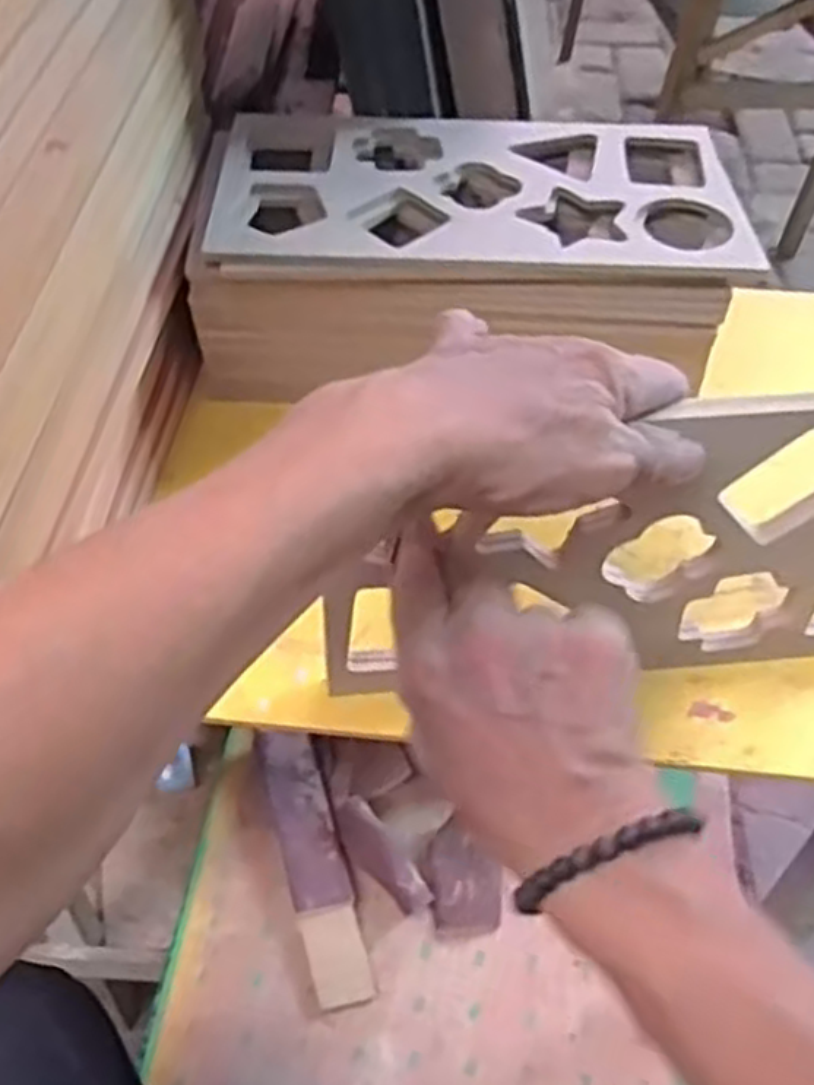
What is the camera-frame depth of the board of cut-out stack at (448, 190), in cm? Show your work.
Opposite edges: (210, 205), (747, 212)
Real size across the line of sight ~ 31.5 cm
Size in the image = sqrt((747 - 210)**2 + (212 - 205)**2) = 537 px
Focal length ~ 1020 px
Distance = focal length * real size / size in the image = 1020 * 31.5 / 537 = 59.8 cm
